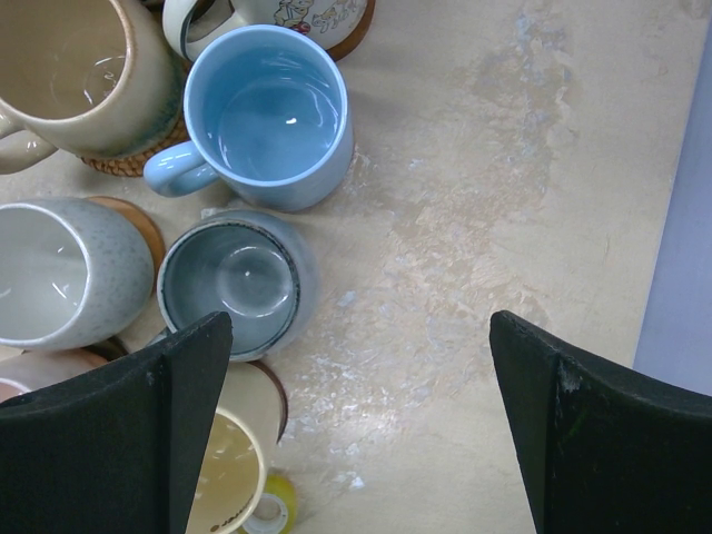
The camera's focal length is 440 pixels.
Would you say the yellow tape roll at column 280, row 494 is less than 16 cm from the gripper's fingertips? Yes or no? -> No
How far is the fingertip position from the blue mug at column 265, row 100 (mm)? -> 229
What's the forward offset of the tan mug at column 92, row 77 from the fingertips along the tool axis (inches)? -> 8.2
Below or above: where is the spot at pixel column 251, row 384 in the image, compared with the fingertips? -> Below
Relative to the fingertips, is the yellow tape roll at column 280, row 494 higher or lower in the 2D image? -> Lower
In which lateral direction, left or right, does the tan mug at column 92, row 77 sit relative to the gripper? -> left
